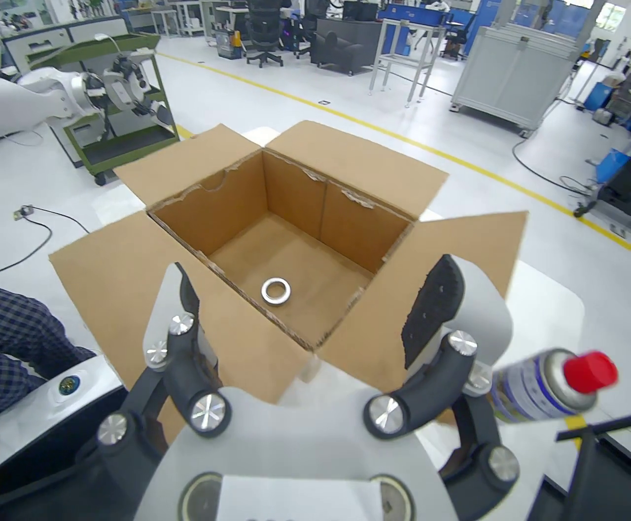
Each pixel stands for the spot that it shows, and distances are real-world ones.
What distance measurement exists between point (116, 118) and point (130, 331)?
202.5cm

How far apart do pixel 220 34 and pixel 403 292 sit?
17.713ft

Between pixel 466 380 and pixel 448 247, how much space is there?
0.211m

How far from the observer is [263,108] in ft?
8.442

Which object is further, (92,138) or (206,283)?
(92,138)

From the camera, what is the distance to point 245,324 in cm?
22.8

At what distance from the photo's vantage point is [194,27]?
445.3cm

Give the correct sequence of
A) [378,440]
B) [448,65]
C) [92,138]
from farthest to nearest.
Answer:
[448,65], [92,138], [378,440]

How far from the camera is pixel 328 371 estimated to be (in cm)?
35.3

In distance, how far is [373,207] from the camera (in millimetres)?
351

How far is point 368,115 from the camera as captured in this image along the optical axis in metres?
2.491

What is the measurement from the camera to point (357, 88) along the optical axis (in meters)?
3.086

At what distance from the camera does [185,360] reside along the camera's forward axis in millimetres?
72

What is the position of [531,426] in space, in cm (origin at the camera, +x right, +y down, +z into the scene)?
(32.3, 25.1, 29.8)

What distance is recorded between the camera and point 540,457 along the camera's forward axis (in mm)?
274

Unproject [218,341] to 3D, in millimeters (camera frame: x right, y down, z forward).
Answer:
(-81, 83, 216)

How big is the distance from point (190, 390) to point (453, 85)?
4546 mm

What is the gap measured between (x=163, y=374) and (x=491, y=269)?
0.247 m

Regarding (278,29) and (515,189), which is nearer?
(515,189)

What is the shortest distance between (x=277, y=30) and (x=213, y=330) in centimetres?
498.5

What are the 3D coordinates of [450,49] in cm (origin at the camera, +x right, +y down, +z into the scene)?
(265.1, -369.1, 396.8)

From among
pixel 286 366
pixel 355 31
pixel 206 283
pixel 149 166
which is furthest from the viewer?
pixel 355 31
